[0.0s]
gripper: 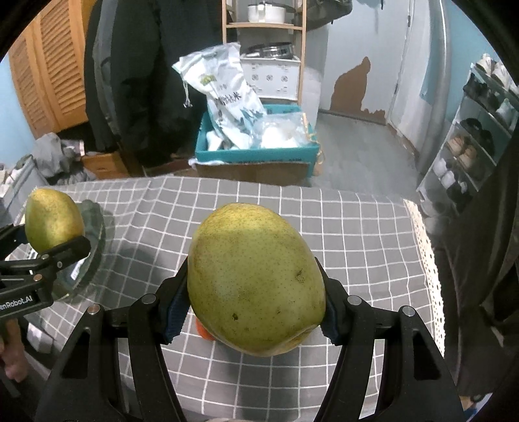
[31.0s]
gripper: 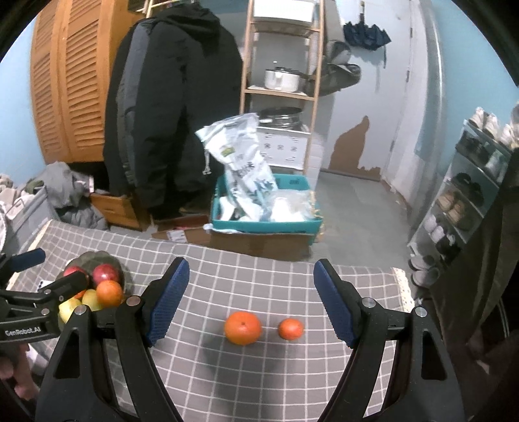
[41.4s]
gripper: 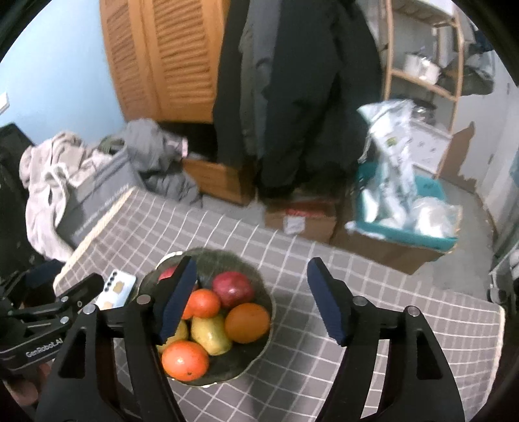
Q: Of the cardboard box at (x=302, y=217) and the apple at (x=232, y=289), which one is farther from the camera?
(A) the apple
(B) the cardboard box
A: (B)
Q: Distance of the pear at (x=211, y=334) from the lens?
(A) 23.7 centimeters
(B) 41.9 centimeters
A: (A)
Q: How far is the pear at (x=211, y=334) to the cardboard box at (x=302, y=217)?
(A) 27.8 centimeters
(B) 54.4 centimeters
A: (B)
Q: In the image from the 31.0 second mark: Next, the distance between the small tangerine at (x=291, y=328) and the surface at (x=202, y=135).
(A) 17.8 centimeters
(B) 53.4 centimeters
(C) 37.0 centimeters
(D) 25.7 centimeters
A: (B)
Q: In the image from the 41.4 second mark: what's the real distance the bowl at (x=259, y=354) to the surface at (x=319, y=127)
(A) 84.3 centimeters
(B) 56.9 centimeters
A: (B)
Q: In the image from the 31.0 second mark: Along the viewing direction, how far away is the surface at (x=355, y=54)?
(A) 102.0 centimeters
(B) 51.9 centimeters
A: (A)
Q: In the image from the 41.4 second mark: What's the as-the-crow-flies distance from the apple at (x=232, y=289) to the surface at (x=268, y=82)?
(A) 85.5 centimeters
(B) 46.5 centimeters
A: (B)
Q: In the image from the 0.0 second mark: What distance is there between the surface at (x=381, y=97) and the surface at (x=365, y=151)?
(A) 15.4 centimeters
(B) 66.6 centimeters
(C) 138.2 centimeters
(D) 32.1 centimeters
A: (B)
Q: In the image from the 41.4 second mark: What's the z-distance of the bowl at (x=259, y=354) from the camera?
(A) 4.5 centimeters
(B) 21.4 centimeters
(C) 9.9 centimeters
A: (B)
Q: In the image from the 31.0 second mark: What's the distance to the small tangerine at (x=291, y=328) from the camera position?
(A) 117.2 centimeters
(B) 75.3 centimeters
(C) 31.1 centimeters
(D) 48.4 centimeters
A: (C)
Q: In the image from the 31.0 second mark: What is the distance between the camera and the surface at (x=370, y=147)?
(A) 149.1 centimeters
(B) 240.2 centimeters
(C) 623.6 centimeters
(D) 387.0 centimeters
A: (A)
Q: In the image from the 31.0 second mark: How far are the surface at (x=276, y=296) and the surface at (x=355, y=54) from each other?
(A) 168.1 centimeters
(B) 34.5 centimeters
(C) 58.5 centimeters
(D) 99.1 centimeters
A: (A)
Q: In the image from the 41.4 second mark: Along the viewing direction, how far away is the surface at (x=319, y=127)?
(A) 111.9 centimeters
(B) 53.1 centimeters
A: (B)
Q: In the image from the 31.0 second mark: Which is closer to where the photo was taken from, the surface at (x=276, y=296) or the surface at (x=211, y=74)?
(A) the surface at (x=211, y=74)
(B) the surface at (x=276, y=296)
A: (B)
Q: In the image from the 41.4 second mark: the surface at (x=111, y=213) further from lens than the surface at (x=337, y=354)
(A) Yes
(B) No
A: (A)
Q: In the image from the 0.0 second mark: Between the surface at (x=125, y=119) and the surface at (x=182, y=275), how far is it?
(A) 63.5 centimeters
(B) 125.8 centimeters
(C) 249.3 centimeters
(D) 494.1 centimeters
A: (A)
